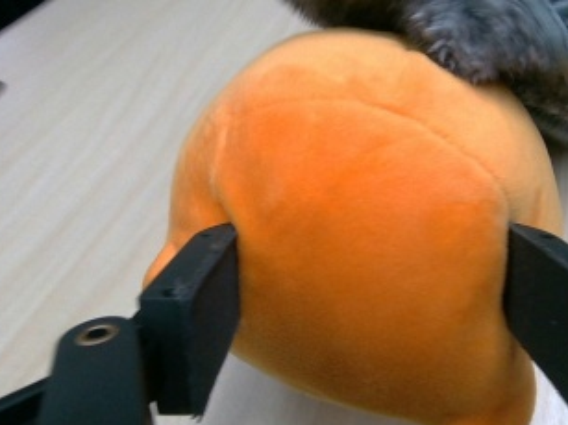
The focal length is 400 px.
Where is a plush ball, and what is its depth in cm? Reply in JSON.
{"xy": [369, 163], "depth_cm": 8.3}
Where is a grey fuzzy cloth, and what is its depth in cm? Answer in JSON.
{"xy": [565, 111], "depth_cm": 16.4}
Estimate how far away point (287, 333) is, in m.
0.089
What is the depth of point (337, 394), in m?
0.091
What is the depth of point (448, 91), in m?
0.092
